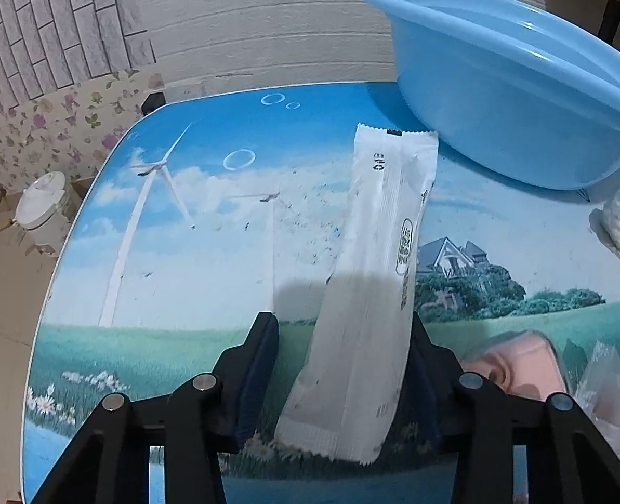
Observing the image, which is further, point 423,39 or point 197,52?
point 197,52

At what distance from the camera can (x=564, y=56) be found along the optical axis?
194mm

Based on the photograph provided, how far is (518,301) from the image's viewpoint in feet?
0.42

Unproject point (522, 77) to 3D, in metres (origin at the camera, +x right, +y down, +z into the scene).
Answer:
(0.091, -0.076, 0.101)

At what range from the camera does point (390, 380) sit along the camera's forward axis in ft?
0.34

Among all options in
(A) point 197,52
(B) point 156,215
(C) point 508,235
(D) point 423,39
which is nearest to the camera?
(D) point 423,39

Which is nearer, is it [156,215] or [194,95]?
[156,215]

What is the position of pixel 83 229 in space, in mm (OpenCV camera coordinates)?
(-155, -13, 178)

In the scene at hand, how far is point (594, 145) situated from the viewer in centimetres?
11.2

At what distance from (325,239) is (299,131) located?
0.10 meters

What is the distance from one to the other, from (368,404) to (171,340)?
89 mm

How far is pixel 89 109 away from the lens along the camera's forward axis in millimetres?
714

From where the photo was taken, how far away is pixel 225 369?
0.271 ft

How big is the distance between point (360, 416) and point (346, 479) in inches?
1.04

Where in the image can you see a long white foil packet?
(369,286)

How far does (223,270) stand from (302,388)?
0.226 feet

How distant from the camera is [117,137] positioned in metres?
0.81

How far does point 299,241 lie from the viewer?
158 mm
